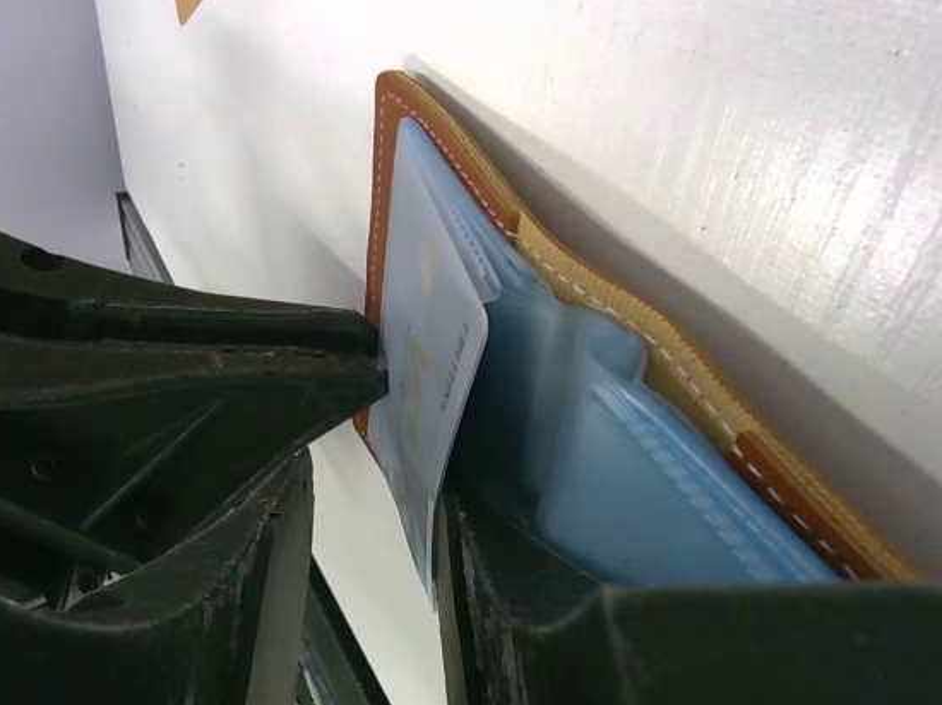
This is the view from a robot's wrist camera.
The camera's distance to the card holder at <814, 515> comes out to 7.2 cm.
Lining my fingers up with the card holder at <814, 515> takes a sideways move of 5.1 cm to the right.
